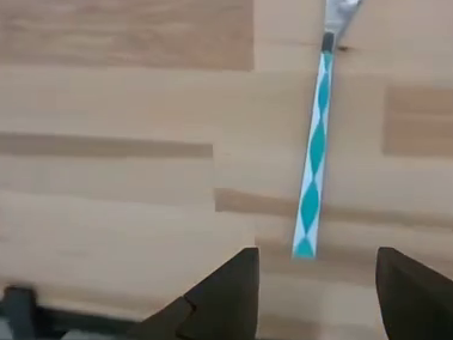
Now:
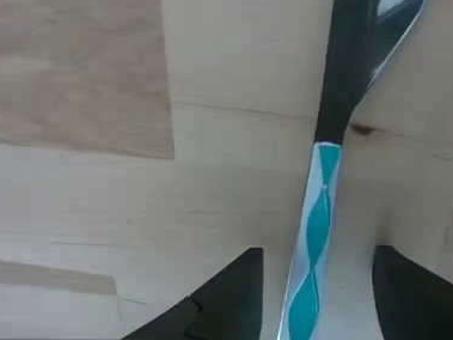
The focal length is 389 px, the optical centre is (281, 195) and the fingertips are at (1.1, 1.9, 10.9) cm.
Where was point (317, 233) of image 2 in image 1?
[323, 95]
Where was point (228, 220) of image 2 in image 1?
[279, 105]
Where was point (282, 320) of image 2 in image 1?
[307, 154]
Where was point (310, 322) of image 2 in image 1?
[320, 153]
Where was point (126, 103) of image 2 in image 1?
[231, 43]
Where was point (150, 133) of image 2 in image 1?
[241, 57]
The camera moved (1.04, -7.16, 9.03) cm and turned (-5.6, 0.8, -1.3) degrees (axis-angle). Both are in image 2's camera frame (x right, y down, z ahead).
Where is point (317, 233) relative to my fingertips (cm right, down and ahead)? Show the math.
Same point in image 1: (323, 95)
Lens distortion: small
Corrected for the turn = (323, 95) rotated by (5.6, -0.8, 1.3) degrees = (321, 54)
Parallax in y = 54 - 233 = -179 px
Pixels from centre = 54 - 195 = -141 px
Depth = (focal length * move down - pixels from centre * move ahead) / parallax = (389 * (-7.16) - (-141) * 9.03) / (-179) = (-2785.24 - (-1273.23)) / (-179) = -1512.01 / (-179) = 8.4 cm
Right of the camera = (x - centre x) * depth / focal length = (317 - 281) * 8.4 / 389 = 0.8 cm
Down from the camera = (y - centre y) * depth / focal length = (233 - 195) * 8.4 / 389 = 0.8 cm
Offset = (right, down, depth) - fingertips = (0.8, 0.8, 8.4) - (1.1, 1.9, 10.9) = (-0.3, -1.1, -2.5) cm
Between the fingers? maybe
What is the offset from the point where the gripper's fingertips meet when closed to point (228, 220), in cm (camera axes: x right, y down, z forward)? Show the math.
Same point in image 1: (279, 105)
Lens distortion: small
Corrected for the turn = (279, 105) rotated by (5.6, -0.8, 1.3) degrees = (276, 64)
Parallax in y = 64 - 220 = -156 px
Pixels from centre = 64 - 195 = -131 px
Depth = (focal length * move down - pixels from centre * move ahead) / parallax = (389 * (-7.16) - (-131) * 9.03) / (-156) = (-2785.24 - (-1182.93)) / (-156) = -1602.31 / (-156) = 10.3 cm
Right of the camera = (x - centre x) * depth / focal length = (228 - 281) * 10.3 / 389 = -1.4 cm
Down from the camera = (y - centre y) * depth / focal length = (220 - 195) * 10.3 / 389 = 0.7 cm
Offset = (right, down, depth) - fingertips = (-1.4, 0.7, 10.3) - (1.1, 1.9, 10.9) = (-2.5, -1.2, -0.6) cm
Between the fingers? maybe
